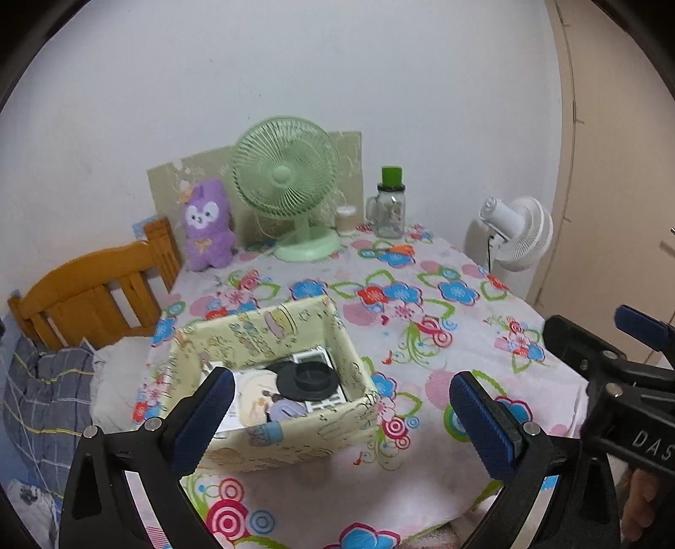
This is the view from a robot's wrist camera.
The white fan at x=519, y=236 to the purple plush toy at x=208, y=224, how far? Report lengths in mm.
About 940mm.
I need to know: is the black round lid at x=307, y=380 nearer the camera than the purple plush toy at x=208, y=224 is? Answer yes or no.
Yes.
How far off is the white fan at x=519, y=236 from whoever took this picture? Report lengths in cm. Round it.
About 72cm.
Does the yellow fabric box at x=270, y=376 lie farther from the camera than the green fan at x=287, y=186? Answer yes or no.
No.
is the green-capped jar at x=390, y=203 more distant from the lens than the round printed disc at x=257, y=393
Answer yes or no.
Yes.
